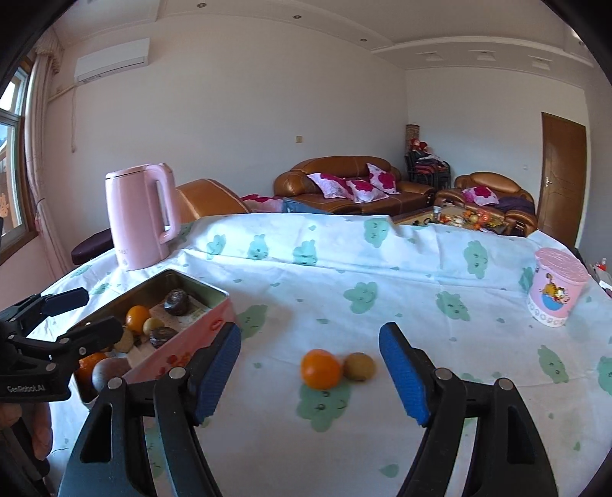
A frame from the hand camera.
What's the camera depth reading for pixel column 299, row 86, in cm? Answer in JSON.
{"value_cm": 226.0}
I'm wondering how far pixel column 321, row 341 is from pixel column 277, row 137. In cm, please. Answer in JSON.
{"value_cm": 264.8}
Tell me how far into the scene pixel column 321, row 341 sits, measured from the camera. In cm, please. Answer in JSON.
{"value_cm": 23.6}
